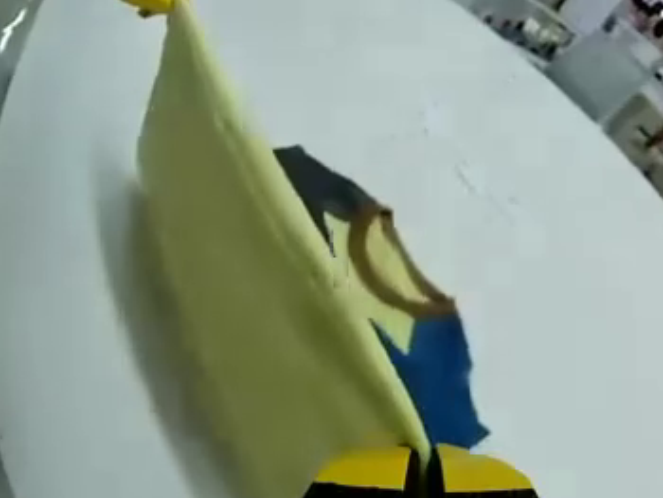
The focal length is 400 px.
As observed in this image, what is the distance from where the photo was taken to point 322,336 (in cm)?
13.6

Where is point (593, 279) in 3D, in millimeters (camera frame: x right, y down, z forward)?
(348, 40, 454)

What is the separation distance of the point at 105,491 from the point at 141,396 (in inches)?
3.02

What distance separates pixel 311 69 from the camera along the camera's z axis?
1.862 feet

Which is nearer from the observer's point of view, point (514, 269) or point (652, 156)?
point (514, 269)

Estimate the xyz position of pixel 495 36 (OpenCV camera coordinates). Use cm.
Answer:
(45.3, -63.9, 99.9)

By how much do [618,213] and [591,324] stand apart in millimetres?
314

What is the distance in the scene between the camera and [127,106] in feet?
1.388

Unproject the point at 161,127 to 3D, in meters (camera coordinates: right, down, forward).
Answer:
(-0.124, -0.085, 0.260)

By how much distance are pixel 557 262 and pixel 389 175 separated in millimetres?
243

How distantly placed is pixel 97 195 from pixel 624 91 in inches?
73.19

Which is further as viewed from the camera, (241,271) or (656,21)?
(656,21)

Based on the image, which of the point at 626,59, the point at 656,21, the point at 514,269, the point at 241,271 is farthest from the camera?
the point at 656,21

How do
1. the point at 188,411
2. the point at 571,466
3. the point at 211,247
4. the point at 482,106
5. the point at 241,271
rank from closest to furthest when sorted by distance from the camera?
the point at 241,271 → the point at 211,247 → the point at 188,411 → the point at 571,466 → the point at 482,106

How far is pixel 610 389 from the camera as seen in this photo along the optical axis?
1.154 feet

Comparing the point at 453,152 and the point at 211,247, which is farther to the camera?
the point at 453,152

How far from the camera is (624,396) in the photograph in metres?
0.348

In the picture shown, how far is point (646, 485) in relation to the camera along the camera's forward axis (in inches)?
10.99

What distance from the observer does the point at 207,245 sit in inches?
8.34

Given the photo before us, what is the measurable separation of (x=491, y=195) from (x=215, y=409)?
1.367 feet

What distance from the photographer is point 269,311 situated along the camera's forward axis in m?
0.165

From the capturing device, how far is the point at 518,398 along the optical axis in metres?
0.323

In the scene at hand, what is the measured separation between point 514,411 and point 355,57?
22.85 inches
